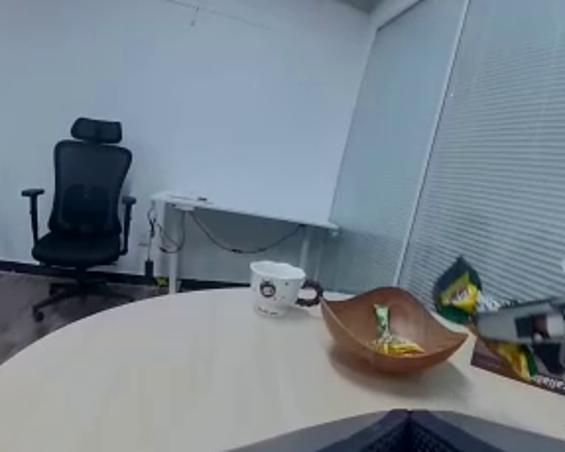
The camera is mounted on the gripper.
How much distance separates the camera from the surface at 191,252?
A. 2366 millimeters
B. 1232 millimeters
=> A.
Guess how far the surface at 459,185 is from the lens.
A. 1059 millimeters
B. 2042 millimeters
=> A.
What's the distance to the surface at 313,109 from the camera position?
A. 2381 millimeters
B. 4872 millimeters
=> A.
